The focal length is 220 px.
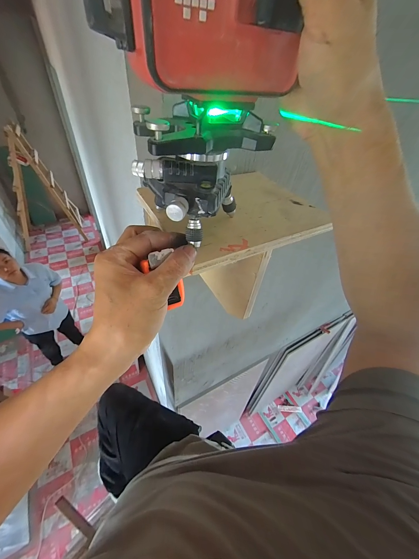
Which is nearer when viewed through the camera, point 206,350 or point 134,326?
point 134,326

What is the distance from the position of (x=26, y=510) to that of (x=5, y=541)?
0.280 metres

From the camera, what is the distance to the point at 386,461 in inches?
7.03

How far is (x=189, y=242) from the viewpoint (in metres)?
0.218

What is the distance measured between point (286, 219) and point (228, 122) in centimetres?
14.7

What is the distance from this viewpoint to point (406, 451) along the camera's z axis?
0.178 m

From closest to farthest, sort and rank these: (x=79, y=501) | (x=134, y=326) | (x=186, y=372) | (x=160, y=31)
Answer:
1. (x=160, y=31)
2. (x=134, y=326)
3. (x=186, y=372)
4. (x=79, y=501)

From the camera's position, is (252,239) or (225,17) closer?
(225,17)

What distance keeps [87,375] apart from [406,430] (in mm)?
266

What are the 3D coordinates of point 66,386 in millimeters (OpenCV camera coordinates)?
(-116, 86, 181)

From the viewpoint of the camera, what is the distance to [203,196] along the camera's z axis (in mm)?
183

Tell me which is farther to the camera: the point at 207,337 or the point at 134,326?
the point at 207,337

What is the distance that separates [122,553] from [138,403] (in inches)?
18.54

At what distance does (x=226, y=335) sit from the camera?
82.8 cm

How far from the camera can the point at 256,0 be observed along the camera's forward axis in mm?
131

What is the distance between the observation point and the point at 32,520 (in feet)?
4.864

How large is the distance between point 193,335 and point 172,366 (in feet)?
0.588

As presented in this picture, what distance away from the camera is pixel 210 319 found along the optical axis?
70.4cm

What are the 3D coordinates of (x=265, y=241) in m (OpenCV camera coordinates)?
(0.064, -0.044, 0.256)

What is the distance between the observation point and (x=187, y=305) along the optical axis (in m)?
0.599

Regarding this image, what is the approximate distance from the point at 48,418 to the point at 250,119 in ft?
0.971

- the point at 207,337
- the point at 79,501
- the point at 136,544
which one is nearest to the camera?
the point at 136,544

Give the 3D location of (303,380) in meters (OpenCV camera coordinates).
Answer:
(0.914, 0.982, 2.178)
